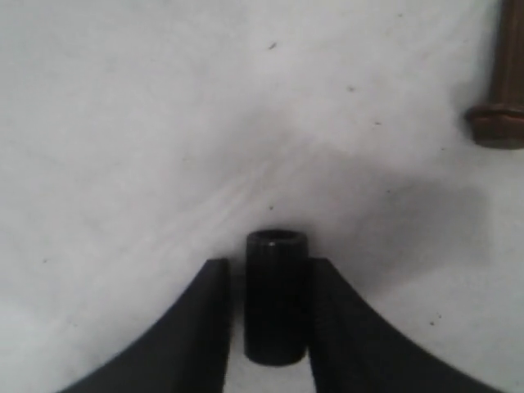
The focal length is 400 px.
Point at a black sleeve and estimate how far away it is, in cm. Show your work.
Location: (277, 295)
Opposite edges: (275, 366), (277, 229)
Apparent size = √((277 − 275)² + (366 − 229)²) = 137 px
Physical size ≈ 3.7 cm
Depth = focal length × physical size / apparent size = 400 × 3.7 / 137 = 10.8 cm
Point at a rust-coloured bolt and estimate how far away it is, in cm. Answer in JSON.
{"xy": [496, 128], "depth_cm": 11.2}
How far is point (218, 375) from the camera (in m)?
0.096
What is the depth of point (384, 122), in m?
0.126
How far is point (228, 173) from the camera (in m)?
0.124
